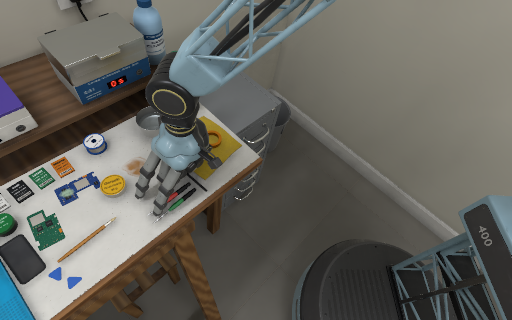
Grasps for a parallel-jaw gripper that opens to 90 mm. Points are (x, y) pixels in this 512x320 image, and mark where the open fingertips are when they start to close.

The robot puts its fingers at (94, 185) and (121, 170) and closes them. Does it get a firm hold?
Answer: No

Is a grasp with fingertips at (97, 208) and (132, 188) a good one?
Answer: No

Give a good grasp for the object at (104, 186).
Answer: [[98, 195], [130, 180]]

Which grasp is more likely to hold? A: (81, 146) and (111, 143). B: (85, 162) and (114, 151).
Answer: A

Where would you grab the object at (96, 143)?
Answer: [[81, 151], [110, 140]]

